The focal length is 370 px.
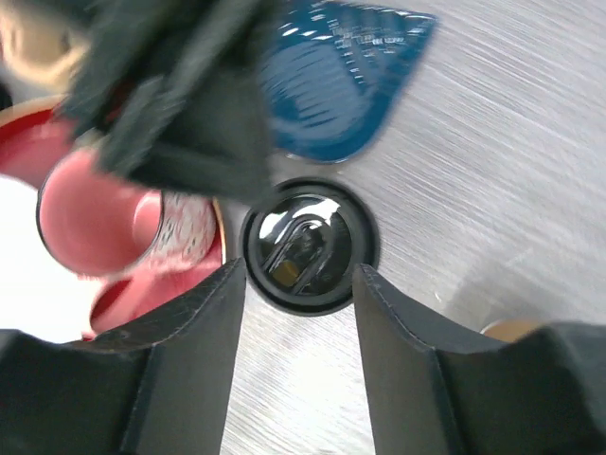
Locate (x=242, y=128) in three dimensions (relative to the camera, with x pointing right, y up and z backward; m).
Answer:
(-0.025, 0.040, -0.149)

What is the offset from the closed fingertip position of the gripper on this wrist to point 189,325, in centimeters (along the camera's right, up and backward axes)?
(-2.3, -0.4, 6.7)

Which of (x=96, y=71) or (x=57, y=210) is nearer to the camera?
(x=96, y=71)

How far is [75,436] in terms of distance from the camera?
0.05 meters

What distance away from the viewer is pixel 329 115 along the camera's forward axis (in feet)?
1.11

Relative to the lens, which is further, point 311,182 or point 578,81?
point 578,81

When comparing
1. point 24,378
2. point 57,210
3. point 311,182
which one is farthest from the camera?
point 57,210

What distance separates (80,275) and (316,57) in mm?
268

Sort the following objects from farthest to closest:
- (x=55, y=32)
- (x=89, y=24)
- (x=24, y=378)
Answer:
(x=55, y=32)
(x=89, y=24)
(x=24, y=378)

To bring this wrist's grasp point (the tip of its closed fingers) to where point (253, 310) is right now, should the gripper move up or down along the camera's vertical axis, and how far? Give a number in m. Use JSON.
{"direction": "down", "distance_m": 0.059}

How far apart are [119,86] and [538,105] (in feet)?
1.17

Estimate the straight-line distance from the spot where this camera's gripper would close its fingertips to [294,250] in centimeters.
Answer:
7.4

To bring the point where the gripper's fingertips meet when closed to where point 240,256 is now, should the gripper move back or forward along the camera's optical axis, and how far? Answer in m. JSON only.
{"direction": "forward", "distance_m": 0.080}

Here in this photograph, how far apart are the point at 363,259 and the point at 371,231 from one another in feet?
0.06

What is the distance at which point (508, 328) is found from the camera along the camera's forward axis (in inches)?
11.28

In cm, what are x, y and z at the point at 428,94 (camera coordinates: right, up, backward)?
(11.7, 12.5, -34.7)

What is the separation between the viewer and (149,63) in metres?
0.12

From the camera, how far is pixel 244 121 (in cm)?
14.6

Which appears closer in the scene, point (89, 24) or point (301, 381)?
point (89, 24)

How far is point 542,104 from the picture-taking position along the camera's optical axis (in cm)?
33.9

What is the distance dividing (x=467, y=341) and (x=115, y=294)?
270mm

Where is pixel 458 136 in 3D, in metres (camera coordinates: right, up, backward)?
(0.143, 0.084, -0.342)

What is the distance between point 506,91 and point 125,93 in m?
0.34

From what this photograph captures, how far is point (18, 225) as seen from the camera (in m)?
0.33

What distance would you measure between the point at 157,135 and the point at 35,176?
0.33m

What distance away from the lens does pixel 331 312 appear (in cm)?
22.7

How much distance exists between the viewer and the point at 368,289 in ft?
0.37
